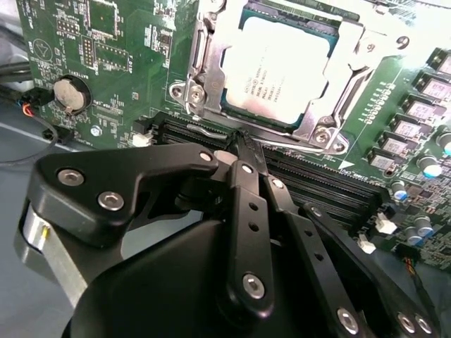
Please state where the cpu is relative to the camera as three numbers (x, y, z) in inches, using axes x right, y down, z forward.

(1.0, -1.8, 5.1)

